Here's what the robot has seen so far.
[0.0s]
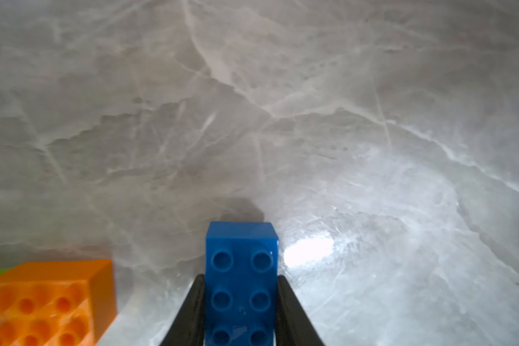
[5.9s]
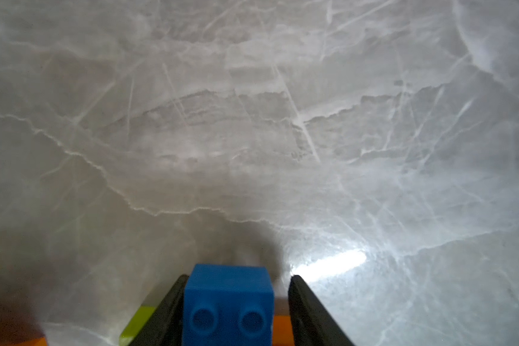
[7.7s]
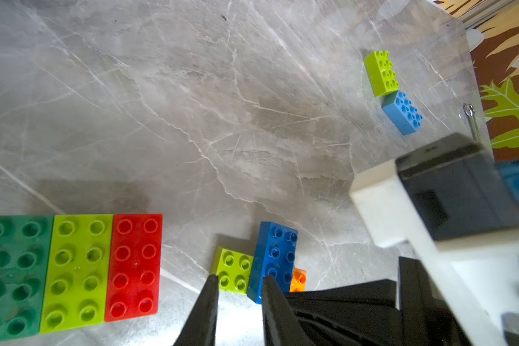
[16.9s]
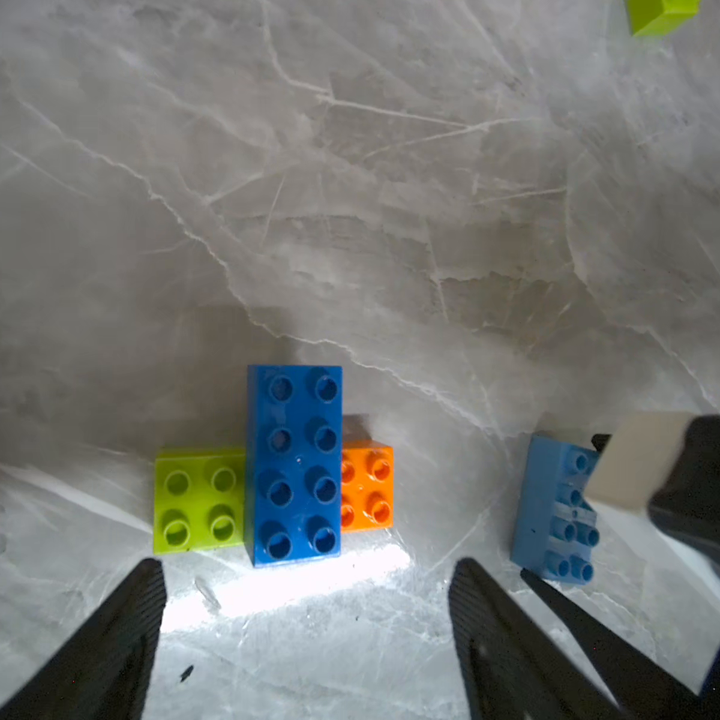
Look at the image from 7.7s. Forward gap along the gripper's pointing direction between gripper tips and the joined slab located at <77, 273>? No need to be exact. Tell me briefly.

1 inch more.

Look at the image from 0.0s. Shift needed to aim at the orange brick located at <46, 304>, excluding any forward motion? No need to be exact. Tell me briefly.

3 inches left and 0 inches down, roughly.

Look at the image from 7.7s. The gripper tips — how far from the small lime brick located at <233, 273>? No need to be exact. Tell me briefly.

Around 4 inches to the small lime brick located at <233, 273>.

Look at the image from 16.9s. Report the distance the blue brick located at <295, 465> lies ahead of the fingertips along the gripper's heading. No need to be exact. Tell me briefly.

The blue brick located at <295, 465>: 2 inches.

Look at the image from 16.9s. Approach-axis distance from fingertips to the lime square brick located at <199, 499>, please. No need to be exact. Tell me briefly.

About 2 inches.

